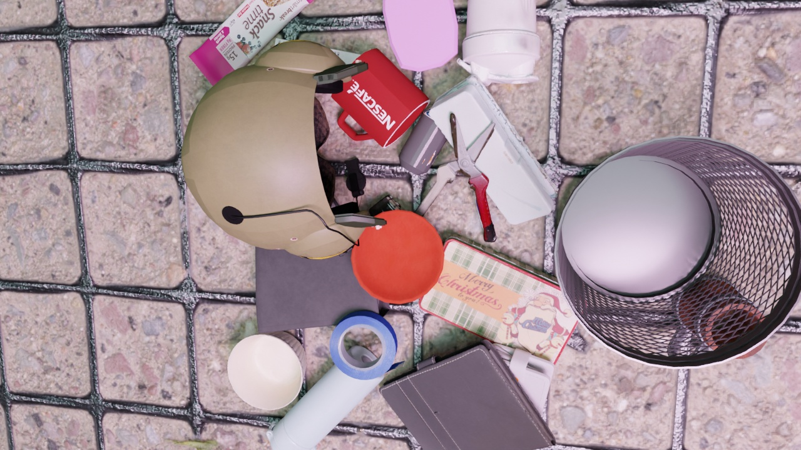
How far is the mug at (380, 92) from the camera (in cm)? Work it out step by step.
Edge pixels: (356, 58), (418, 117)
Actual size parallel to the image plane ≈ 11.3 cm
Size in the image = √((418 − 356)² + (117 − 58)²) = 86 px
Focal length ≈ 570 px
Depth = focal length × actual size ÷ size in the image = 570 × 11.3 ÷ 86 = 74.9 cm
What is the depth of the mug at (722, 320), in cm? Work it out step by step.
Edge pixels: (677, 315), (763, 316)
Actual size parallel to the image plane ≈ 10.7 cm
Size in the image = √((763 − 677)² + (316 − 315)²) = 86 px
Depth = focal length × actual size ÷ size in the image = 570 × 10.7 ÷ 86 = 70.9 cm
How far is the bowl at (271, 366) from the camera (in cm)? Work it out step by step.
Edge pixels: (266, 334), (266, 410)
Actual size parallel to the image plane ≈ 11.4 cm
Size in the image = 410 − 334 = 76 px
Depth = focal length × actual size ÷ size in the image = 570 × 11.4 ÷ 76 = 85.5 cm
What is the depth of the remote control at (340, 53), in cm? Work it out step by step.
Edge pixels: (273, 42), (356, 59)
Actual size parallel to the image plane ≈ 11.6 cm
Size in the image = √((356 − 273)² + (59 − 42)²) = 85 px
Depth = focal length × actual size ÷ size in the image = 570 × 11.6 ÷ 85 = 77.8 cm
